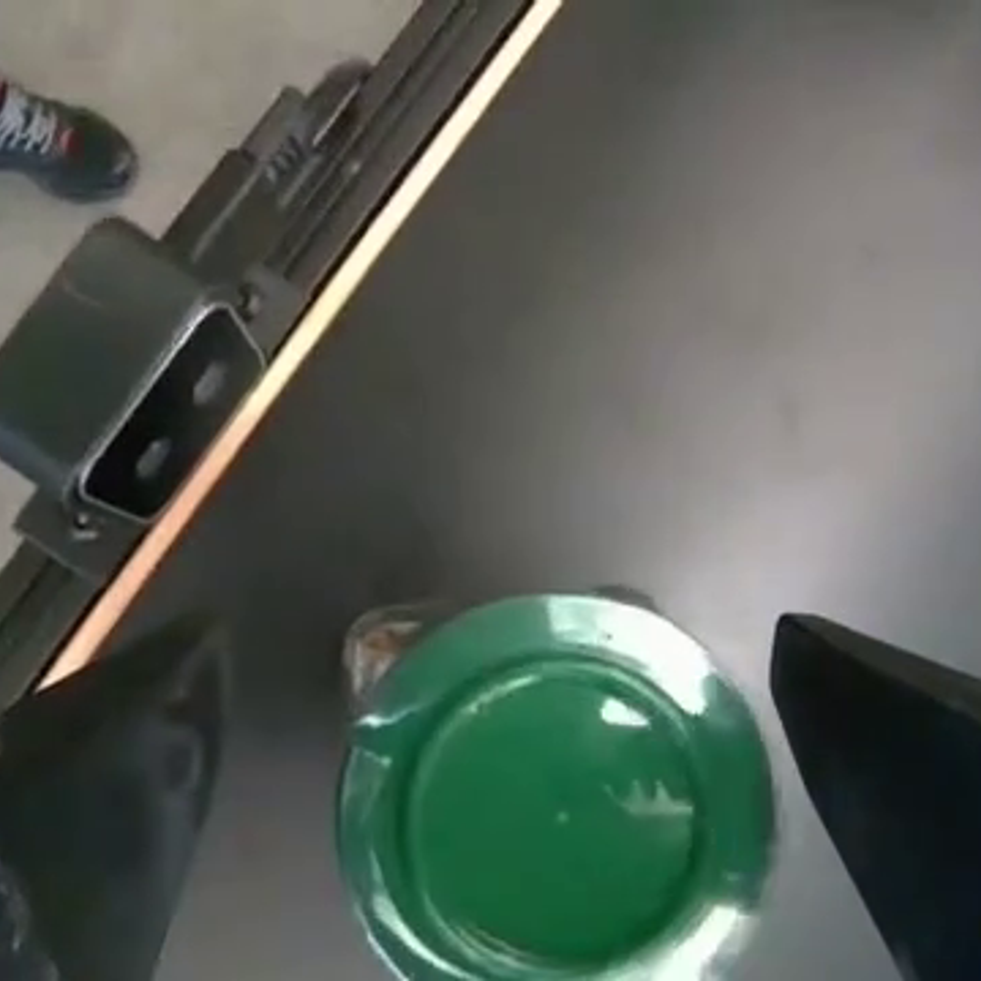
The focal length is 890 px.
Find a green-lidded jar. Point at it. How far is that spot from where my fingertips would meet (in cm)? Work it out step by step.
Where the fingertips would meet: at (508, 646), depth ≈ 10.9 cm
Green-lidded jar: at (559, 788), depth ≈ 8.3 cm
Ahead = object depth − fingertip depth = 8.3 − 10.9 = -2.6 cm
Right of the fingertips ≈ 0.2 cm
Down from the fingertips ≈ 0.9 cm
Straight-line distance = √(ahead² + right² + down²) = √((-2.6)² + 0.2² + 0.9²) = 2.8 cm
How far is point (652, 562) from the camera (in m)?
0.195
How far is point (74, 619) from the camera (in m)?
0.188
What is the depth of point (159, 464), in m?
0.164
